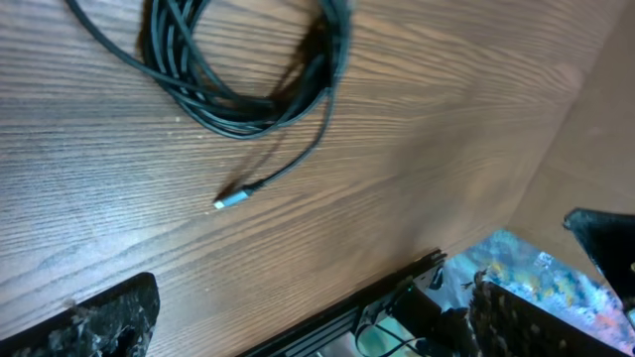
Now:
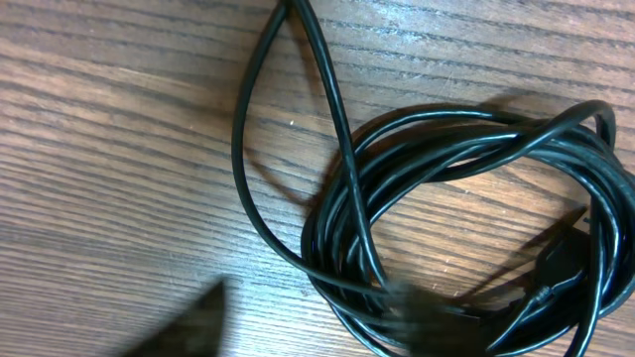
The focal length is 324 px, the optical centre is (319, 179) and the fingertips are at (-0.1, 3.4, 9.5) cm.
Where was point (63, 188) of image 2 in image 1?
out of view
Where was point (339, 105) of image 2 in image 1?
out of view
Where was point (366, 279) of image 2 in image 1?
[201, 84]
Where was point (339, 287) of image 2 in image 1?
[182, 87]
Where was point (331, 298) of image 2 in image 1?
[178, 94]
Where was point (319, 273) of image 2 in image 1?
[165, 76]
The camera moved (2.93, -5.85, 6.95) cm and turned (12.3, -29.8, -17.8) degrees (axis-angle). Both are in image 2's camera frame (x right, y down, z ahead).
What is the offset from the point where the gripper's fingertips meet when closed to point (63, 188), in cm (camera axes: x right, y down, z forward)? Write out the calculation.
In image 1: out of view, so can't triangulate
Depth ≈ 12.6 cm
Right of the camera ≈ -10.1 cm
Down from the camera ≈ 0.4 cm
From the fingertips = (right, down, depth) - fingertips = (-10.1, 0.4, 12.6) - (-0.1, 3.4, 9.5) = (-10.0, -3.0, 3.1) cm
Is that point where the fingertips would close? no
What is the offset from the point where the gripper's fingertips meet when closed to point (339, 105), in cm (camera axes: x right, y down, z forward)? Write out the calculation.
In image 1: out of view, so can't triangulate
Depth ≈ 11.1 cm
Right of the camera = (x - centre x) * depth / focal length = (339 - 319) * 11.1 / 324 = 0.7 cm
Down from the camera = (y - centre y) * depth / focal length = (105 - 179) * 11.1 / 324 = -2.5 cm
From the fingertips = (right, down, depth) - fingertips = (0.7, -2.5, 11.1) - (-0.1, 3.4, 9.5) = (0.8, -5.9, 1.6) cm
Is that point where the fingertips would close? no
